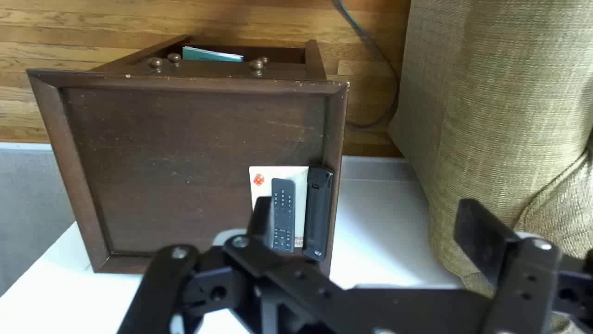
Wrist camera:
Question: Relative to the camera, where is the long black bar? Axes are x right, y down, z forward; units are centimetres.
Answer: (3.8, 7.9, 63.1)

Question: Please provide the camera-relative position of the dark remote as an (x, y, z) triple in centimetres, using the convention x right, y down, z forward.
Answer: (-3.1, 8.9, 64.7)

